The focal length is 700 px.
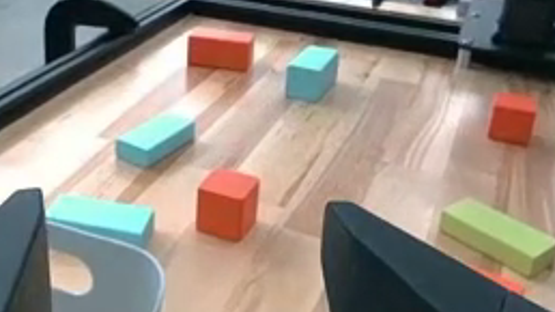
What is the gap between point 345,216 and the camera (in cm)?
9.5

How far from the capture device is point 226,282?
0.391 m

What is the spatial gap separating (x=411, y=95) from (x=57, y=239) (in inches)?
17.31

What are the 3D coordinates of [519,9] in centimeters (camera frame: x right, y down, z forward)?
(23.4, -14.6, 72.2)

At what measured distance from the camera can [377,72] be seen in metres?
0.698

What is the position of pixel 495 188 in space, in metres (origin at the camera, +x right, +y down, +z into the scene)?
(0.148, 0.021, 0.513)

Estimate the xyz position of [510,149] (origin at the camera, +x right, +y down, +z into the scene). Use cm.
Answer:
(17.7, -0.6, 57.2)

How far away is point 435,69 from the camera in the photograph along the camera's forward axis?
71.6cm

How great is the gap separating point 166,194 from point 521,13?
1.439ft

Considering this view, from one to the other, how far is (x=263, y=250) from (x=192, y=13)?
45.7cm

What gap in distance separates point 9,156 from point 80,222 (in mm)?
125

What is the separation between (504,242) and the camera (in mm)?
430

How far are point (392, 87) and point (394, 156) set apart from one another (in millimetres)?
141

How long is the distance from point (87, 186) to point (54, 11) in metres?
0.300

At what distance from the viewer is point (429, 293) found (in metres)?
0.075

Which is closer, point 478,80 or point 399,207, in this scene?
point 399,207

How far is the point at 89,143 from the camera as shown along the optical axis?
51.7cm

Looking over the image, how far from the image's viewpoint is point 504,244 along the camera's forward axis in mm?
429

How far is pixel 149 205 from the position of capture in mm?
451
